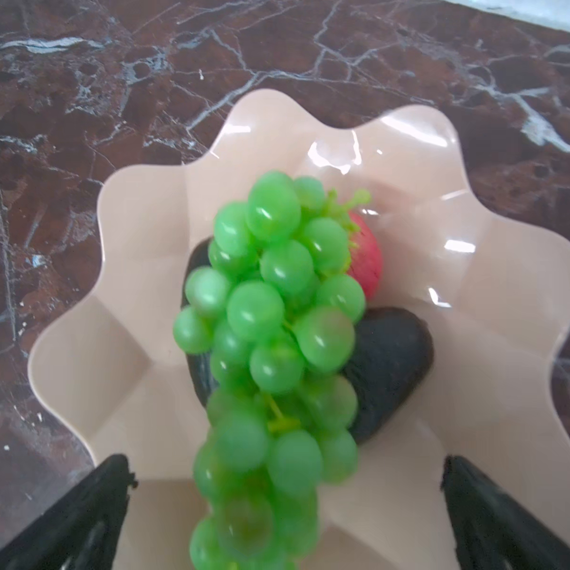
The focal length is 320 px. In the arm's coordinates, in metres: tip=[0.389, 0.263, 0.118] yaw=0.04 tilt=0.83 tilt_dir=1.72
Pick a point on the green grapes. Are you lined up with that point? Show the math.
Green grapes: at (271, 305)
Where the gripper would land if it went straight down: (281, 466)
Error right in the image: about -0.001 m
Error up in the image: about 0.045 m
Image right, in the arm's axes = (cos(yaw), sin(yaw)) = (cos(0.04), sin(0.04)) = (0.999, 0.040)
Image up, in the arm's axes = (-sin(yaw), cos(yaw)) = (-0.040, 0.999)
Move = error right * image right + error up * image up = -0.001 * (0.999, 0.040) + 0.045 * (-0.040, 0.999) = (-0.003, 0.045) m
Goal = tip + move = (0.389, 0.263) + (-0.003, 0.045) = (0.386, 0.308) m
Distance to move = sqrt((-0.003)^2 + 0.045^2) = 0.045 m
Lined up (within 0.02 m)? 0.045 >= 0.02, so no
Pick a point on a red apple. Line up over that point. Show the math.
Red apple: at (367, 261)
Where the gripper would land if it went straight down: (281, 466)
Error right in the image: about 0.041 m
Error up in the image: about 0.083 m
Image right, in the arm's axes = (cos(yaw), sin(yaw)) = (cos(0.04), sin(0.04)) = (0.999, 0.040)
Image up, in the arm's axes = (-sin(yaw), cos(yaw)) = (-0.040, 0.999)
Move = error right * image right + error up * image up = 0.041 * (0.999, 0.040) + 0.083 * (-0.040, 0.999) = (0.038, 0.085) m
Goal = tip + move = (0.389, 0.263) + (0.038, 0.085) = (0.427, 0.348) m
Distance to move = sqrt(0.038^2 + 0.085^2) = 0.093 m
Lined up to begin with (within 0.02 m)? 0.093 >= 0.02, so no
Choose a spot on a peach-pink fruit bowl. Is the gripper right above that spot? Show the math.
Peach-pink fruit bowl: at (504, 346)
Where the gripper would land if it went straight down: (281, 466)
Error right in the image: about 0.106 m
Error up in the image: about 0.044 m
Image right, in the arm's axes = (cos(yaw), sin(yaw)) = (cos(0.04), sin(0.04)) = (0.999, 0.040)
Image up, in the arm's axes = (-sin(yaw), cos(yaw)) = (-0.040, 0.999)
Move = error right * image right + error up * image up = 0.106 * (0.999, 0.040) + 0.044 * (-0.040, 0.999) = (0.104, 0.048) m
Goal = tip + move = (0.389, 0.263) + (0.104, 0.048) = (0.493, 0.311) m
Distance to move = sqrt(0.104^2 + 0.048^2) = 0.115 m
Lined up (within 0.02 m)? 0.115 >= 0.02, so no
